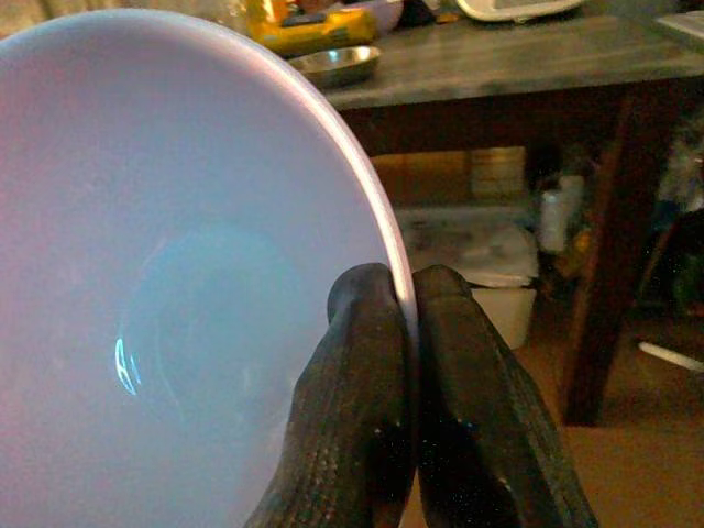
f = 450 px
[request] Say the depth of the bowl seen at <187, 275>.
1) 134 mm 2) 88 mm 3) 58 mm
[reply] 1
[request] how far the bowl seen at <187, 275> from the point at <501, 294>
1) 1875 mm 2) 913 mm
[reply] 2
[request] Does the point at <237, 365> sit beyond the 200 mm mark from the camera?
1) No 2) Yes
[reply] 1
[request] Find the distance between the point at <223, 257> and the camera.
1) 131 mm 2) 89 mm
[reply] 1
[request] the depth at the point at <501, 294>?
1) 2296 mm 2) 1488 mm 3) 965 mm
[reply] 3
